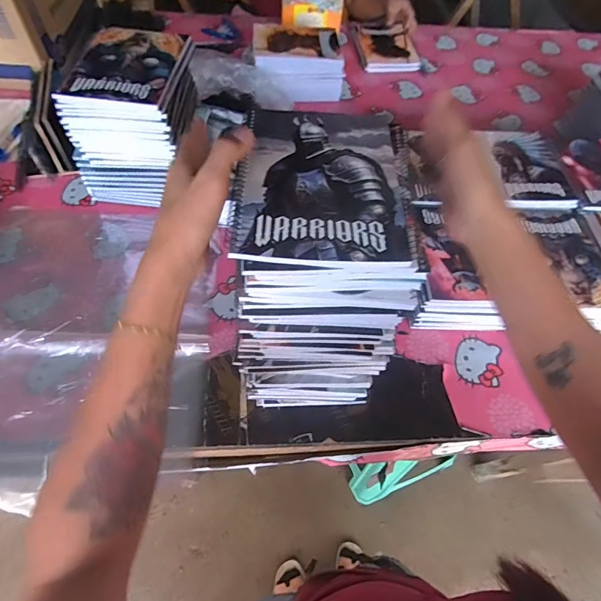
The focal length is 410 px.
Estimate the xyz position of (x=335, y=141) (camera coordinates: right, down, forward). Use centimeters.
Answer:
(3.5, -15.9, 41.4)

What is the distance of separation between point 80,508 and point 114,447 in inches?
1.59

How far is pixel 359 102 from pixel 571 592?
5.236 ft

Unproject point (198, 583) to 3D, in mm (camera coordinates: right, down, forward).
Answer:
(-304, 846, 1241)

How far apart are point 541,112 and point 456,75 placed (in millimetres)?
245

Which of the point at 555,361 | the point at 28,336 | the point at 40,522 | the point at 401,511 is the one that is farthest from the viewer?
the point at 401,511

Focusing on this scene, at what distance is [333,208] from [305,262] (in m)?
0.063

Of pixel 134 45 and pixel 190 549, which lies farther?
pixel 190 549

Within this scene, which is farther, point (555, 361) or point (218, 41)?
point (218, 41)

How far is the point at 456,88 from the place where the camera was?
1098 millimetres

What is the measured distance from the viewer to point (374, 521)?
1.355m

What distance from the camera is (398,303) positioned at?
0.367 m

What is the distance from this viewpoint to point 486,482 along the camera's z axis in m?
1.434

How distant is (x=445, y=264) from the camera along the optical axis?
2.143 feet

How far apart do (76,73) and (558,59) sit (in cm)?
134.9

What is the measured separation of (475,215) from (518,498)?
4.603 ft

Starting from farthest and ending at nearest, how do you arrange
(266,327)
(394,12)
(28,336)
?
(394,12) → (28,336) → (266,327)

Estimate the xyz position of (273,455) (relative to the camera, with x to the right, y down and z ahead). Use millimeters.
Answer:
(-38, 217, 581)

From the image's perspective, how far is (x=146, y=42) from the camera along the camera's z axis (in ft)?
2.215

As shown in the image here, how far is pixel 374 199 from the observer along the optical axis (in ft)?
1.217

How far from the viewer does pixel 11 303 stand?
0.661 m

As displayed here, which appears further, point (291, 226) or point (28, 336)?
point (28, 336)

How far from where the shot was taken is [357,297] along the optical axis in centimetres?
36.9
